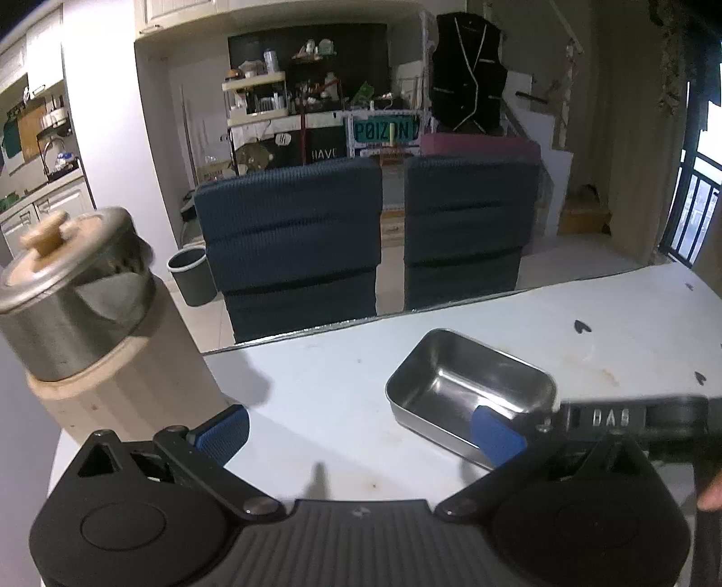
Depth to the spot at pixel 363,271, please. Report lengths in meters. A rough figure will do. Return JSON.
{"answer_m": 0.77}
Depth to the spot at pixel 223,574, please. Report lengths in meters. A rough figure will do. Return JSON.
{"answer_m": 0.04}
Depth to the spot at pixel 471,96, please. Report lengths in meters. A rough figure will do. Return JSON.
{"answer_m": 1.37}
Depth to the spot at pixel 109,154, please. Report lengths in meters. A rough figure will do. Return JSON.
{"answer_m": 1.16}
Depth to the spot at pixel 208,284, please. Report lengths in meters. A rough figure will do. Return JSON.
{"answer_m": 1.63}
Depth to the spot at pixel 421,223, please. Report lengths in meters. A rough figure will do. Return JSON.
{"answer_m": 0.71}
